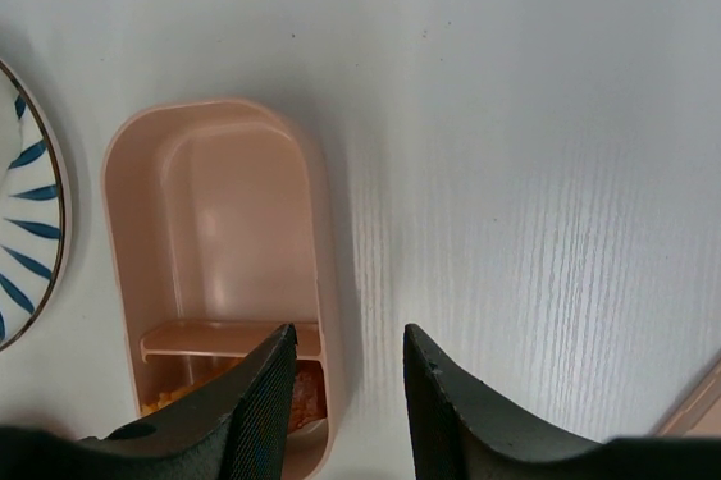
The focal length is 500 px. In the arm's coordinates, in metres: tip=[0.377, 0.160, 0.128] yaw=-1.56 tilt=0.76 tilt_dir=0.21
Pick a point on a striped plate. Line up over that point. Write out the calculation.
Striped plate: pixel (7, 252)
Spot straight below the gripper: (389, 274)
Error right in the image ~ -0.223 m
Error up in the image ~ 0.006 m
Image right, in the arm's axes = (cos(yaw), sin(yaw)) = (cos(-1.56), sin(-1.56)) = (0.011, -1.000)
Image up, in the arm's axes = (-sin(yaw), cos(yaw)) = (1.000, 0.011)
Move = error right * image right + error up * image up = -0.223 * (0.011, -1.000) + 0.006 * (1.000, 0.011) = (0.004, 0.223) m
Target = tip + move = (0.377, 0.160) + (0.004, 0.223) = (0.381, 0.383) m
Length of the move = sqrt(0.004**2 + 0.223**2) = 0.223 m
Already lined up (within 0.02 m)? 0.223 >= 0.02, so no
